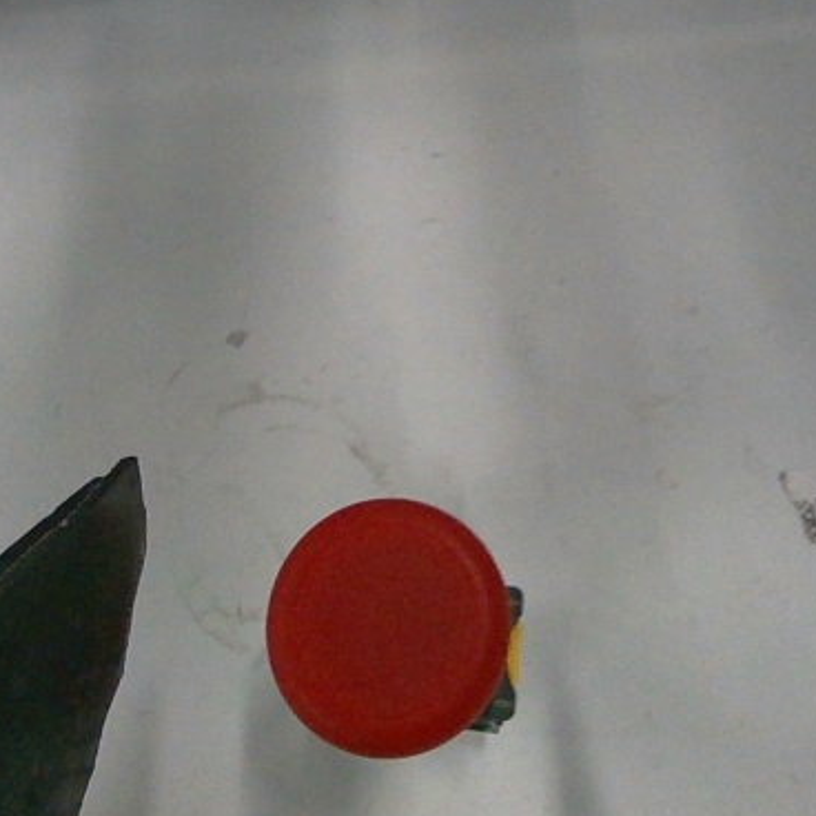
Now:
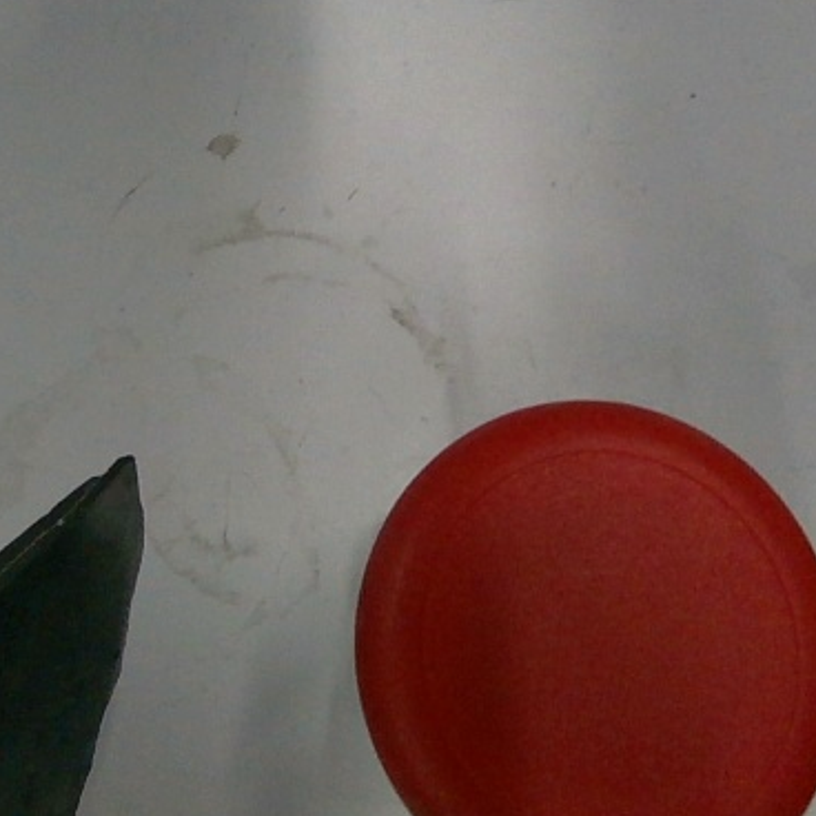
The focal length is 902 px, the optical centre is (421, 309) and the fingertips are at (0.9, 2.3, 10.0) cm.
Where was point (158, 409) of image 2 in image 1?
[194, 522]
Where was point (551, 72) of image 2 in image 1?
[461, 271]
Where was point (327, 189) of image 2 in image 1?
[307, 364]
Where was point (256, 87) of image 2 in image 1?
[258, 295]
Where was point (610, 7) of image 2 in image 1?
[504, 221]
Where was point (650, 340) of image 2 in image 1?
[529, 459]
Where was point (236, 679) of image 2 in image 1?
[245, 704]
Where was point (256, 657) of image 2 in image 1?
[259, 688]
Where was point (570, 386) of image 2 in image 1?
[473, 496]
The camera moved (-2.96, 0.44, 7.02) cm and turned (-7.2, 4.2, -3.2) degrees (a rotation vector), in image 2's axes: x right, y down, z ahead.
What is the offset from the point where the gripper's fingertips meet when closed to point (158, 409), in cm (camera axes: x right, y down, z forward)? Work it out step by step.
Same point in image 1: (194, 522)
Lens distortion: small
Corrected for the turn = (194, 522) rotated by (7.2, -4.2, 3.2) degrees = (119, 394)
Parallax in x = 119 − 158 = -39 px
Pixels from centre = 119 − 421 = -302 px
Depth = (focal length × move right − pixels from centre × move ahead) / parallax = (902 × (-2.96) − (-302) × 7.02) / (-39) = (-2669.92 − (-2120.04)) / (-39) = -549.88 / (-39) = 14.1 cm
Right of the camera = (x − centre x) × depth / focal length = (158 − 421) × 14.1 / 902 = -4.1 cm
Down from the camera = (y − centre y) × depth / focal length = (409 − 309) × 14.1 / 902 = 1.6 cm
From the fingertips = (right, down, depth) − fingertips = (-4.1, 1.6, 14.1) − (0.9, 2.3, 10.0) = (-5.0, -0.7, 4.1) cm
Between the fingers? no
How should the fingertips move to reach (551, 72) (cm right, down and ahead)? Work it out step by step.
Same point in image 1: (461, 271)
Lens distortion: small
Corrected for the turn = (461, 271) rotated by (7.2, -4.2, 3.2) degrees = (400, 157)
Parallax in x = 400 − 551 = -151 px
Pixels from centre = 400 − 421 = -21 px
Depth = (focal length × move right − pixels from centre × move ahead) / parallax = (902 × (-2.96) − (-21) × 7.02) / (-151) = (-2669.92 − (-147.42)) / (-151) = -2522.5 / (-151) = 16.7 cm
Right of the camera = (x − centre x) × depth / focal length = (551 − 421) × 16.7 / 902 = 2.4 cm
Down from the camera = (y − centre y) × depth / focal length = (72 − 309) × 16.7 / 902 = -4.4 cm
From the fingertips = (right, down, depth) − fingertips = (2.4, -4.4, 16.7) − (0.9, 2.3, 10.0) = (1.5, -6.7, 6.7) cm
Between the fingers? no
